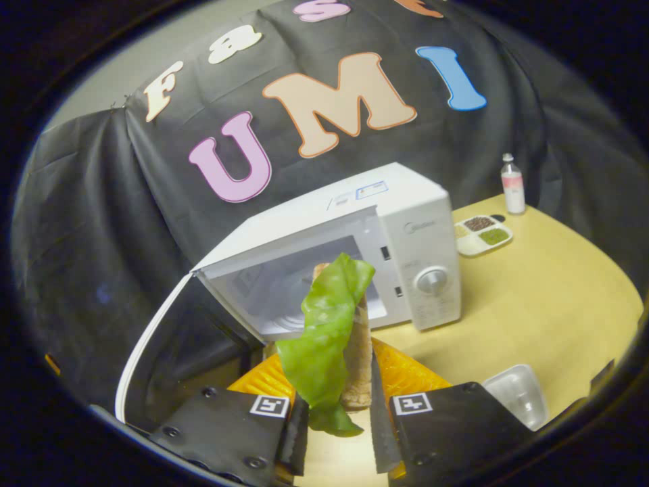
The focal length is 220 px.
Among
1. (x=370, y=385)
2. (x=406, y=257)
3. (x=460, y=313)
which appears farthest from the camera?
(x=460, y=313)

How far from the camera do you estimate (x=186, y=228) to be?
708 mm

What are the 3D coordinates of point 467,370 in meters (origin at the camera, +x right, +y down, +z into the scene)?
(0.209, 0.215, 0.210)

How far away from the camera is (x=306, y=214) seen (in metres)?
0.339

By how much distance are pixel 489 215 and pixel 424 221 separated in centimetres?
49.0

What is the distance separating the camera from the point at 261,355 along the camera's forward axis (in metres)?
0.370

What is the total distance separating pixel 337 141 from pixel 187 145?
0.535 metres

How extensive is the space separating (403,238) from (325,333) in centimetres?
17.8

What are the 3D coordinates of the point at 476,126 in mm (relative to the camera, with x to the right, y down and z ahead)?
(458, -413, 438)

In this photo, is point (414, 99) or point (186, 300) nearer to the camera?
point (186, 300)

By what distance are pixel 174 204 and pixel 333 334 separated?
2.790 feet

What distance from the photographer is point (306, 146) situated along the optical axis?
56.4 cm

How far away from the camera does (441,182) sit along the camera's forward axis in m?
0.559

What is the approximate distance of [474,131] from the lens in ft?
1.474

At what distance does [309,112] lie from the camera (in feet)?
1.666

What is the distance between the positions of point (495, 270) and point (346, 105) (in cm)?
60.3

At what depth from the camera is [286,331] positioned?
385 mm

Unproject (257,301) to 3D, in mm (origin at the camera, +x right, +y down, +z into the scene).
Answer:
(-146, 140, 433)

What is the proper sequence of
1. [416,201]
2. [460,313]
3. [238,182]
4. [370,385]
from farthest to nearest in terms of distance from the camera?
[238,182] → [460,313] → [416,201] → [370,385]

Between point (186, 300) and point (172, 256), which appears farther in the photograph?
point (172, 256)

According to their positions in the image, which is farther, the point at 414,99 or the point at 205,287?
the point at 414,99

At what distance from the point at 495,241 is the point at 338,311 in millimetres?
510

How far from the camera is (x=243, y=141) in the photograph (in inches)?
22.54
